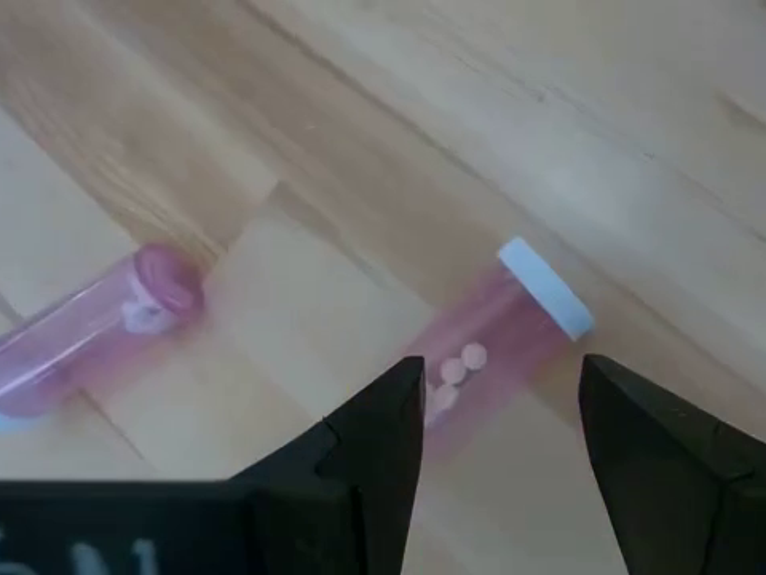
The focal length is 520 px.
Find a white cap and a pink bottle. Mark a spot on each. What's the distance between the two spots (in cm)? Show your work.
White cap: pixel (529, 265), depth ≈ 12.6 cm
Pink bottle: pixel (13, 376), depth ≈ 14.0 cm
Difference in the image plane ≈ 14.2 cm
Depth difference = 14.0 - 12.6 = 1.4 cm
Distance = √(difference in the image plane² + depth difference²) = √(14.2² + 1.4²) = 14.3 cm
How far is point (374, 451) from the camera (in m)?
0.066
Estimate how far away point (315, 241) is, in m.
0.147
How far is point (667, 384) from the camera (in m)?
0.124
